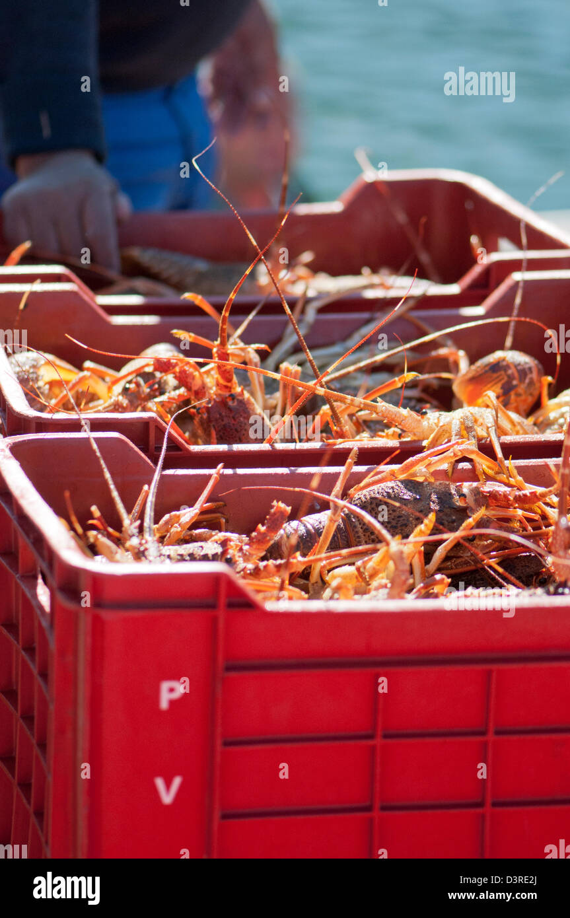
> How far is the spiny lobster shell at column 502, row 380 from me, looking through this camera? Roughly is fine.
Close to 1.2 meters.
